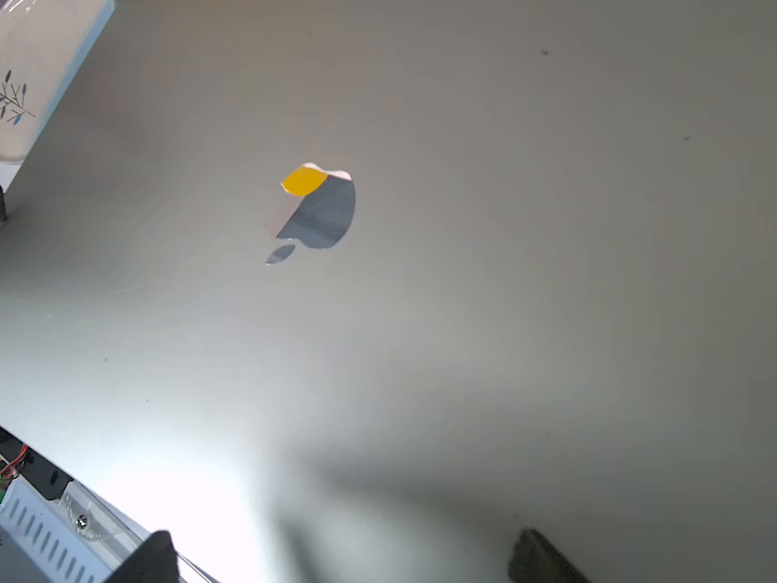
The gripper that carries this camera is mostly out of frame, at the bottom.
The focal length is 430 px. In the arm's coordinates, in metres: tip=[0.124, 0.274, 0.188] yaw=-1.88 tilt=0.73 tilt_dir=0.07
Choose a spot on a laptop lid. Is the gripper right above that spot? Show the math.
Laptop lid: pixel (491, 329)
Where the gripper would land: (367, 532)
Offset right in the picture: about 0.033 m
Offset up in the picture: about 0.051 m
Picture right, in the arm's axes = (cos(yaw), sin(yaw)) = (cos(-1.88), sin(-1.88)) = (-0.304, -0.953)
Picture up, in the arm's axes = (-sin(yaw), cos(yaw)) = (0.953, -0.304)
Move = offset right * picture right + offset up * picture up = 0.033 * (-0.304, -0.953) + 0.051 * (0.953, -0.304) = (0.039, -0.047) m
New position = tip + move = (0.124, 0.274) + (0.039, -0.047) = (0.163, 0.227) m
Length of the move = sqrt(0.039^2 + (-0.047)^2) = 0.061 m
Lined up (within 0.02 m)? 0.061 >= 0.02, so no
